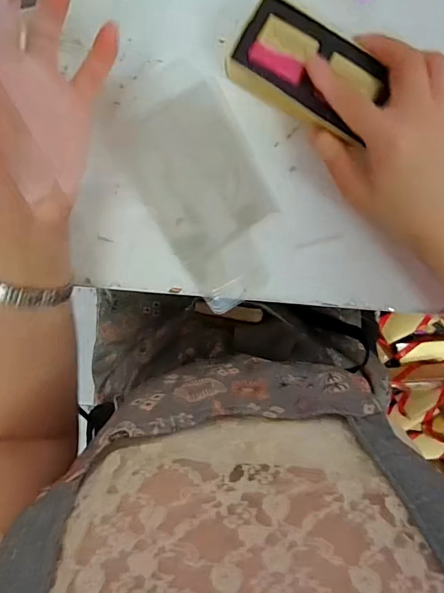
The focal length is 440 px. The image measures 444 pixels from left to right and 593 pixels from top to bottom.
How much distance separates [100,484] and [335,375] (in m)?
0.177

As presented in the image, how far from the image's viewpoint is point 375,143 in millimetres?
274

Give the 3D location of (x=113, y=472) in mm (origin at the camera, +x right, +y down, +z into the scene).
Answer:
(-61, 99, 251)

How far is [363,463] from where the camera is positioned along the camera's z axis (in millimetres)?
252

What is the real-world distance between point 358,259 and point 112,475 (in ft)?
0.788

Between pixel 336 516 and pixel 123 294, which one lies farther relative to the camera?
pixel 123 294

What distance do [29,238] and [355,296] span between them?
0.826ft

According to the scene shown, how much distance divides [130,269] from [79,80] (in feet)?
0.482

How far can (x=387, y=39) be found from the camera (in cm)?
28.2

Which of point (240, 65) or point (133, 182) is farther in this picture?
point (133, 182)

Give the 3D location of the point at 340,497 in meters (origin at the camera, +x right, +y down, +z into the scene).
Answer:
(0.061, 0.102, 0.227)

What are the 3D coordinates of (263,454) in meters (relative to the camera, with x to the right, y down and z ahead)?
(0.024, 0.089, 0.252)

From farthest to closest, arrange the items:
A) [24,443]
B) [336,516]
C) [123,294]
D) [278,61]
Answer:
[123,294] > [24,443] > [278,61] > [336,516]

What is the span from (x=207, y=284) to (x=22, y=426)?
175 millimetres

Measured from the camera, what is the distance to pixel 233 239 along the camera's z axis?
358mm

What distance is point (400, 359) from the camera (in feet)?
3.045

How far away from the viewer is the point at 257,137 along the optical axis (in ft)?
1.118

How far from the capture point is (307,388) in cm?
31.2

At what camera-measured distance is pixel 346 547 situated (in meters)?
0.203

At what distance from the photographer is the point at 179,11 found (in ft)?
1.053

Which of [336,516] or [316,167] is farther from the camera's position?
[316,167]

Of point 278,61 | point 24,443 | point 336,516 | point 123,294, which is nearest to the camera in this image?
point 336,516

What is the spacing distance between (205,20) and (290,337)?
0.981ft
